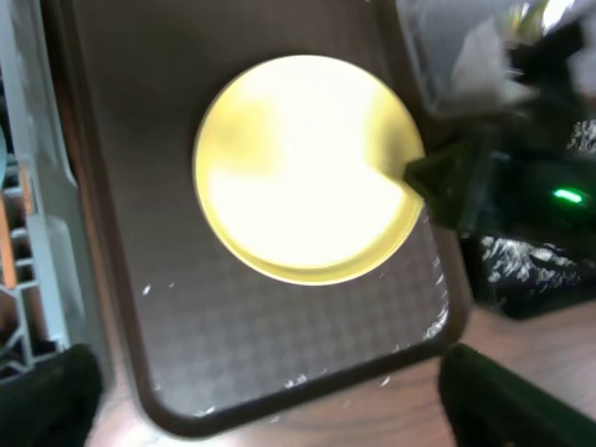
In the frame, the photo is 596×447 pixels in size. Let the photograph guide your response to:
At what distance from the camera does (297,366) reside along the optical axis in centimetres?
33.1

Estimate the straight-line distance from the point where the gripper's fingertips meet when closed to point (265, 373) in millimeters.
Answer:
243

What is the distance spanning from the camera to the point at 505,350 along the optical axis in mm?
406

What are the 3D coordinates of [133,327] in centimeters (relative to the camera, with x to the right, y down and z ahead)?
(-12.3, 7.7, 29.1)

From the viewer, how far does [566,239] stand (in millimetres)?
231

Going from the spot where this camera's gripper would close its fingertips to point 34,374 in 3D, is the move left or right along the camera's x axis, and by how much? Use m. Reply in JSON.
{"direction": "left", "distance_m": 0.040}

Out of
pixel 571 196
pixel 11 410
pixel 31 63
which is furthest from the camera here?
pixel 31 63

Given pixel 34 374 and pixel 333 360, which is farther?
pixel 333 360

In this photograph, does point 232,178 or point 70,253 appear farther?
point 232,178

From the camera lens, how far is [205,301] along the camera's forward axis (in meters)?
0.31

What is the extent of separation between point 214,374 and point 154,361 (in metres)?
0.05

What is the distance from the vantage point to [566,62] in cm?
25.5

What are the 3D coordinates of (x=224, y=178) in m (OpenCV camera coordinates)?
(-0.061, -0.037, 0.327)

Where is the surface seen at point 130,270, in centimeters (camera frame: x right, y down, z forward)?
(-12.7, 3.5, 29.6)

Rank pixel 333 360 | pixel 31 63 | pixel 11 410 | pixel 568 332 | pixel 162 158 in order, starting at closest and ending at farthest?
pixel 11 410 → pixel 31 63 → pixel 162 158 → pixel 333 360 → pixel 568 332

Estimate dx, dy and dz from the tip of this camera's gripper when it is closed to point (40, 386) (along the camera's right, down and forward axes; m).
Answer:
(-0.037, -0.004, -0.026)

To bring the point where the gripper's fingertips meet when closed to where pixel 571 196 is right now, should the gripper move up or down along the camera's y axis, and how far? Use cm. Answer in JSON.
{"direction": "up", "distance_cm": 4.8}

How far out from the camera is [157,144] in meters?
0.31

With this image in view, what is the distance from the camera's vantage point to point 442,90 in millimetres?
409

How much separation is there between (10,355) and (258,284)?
0.593 feet

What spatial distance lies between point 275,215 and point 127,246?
0.12m

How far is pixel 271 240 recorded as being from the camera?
33.5cm

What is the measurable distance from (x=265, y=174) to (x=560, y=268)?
32.8 cm

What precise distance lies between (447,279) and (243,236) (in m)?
0.20

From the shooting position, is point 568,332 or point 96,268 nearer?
point 96,268

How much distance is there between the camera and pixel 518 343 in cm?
41.2

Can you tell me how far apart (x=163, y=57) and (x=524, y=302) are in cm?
40.8
